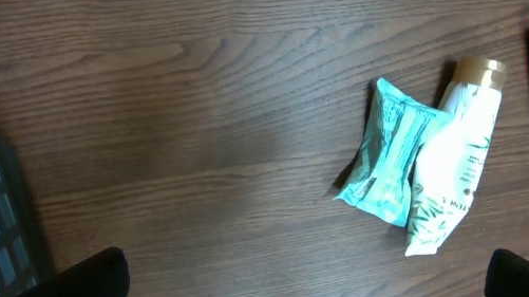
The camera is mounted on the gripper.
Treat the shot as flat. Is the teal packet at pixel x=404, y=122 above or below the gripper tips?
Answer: above
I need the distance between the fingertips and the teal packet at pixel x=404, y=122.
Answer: 10.0 in
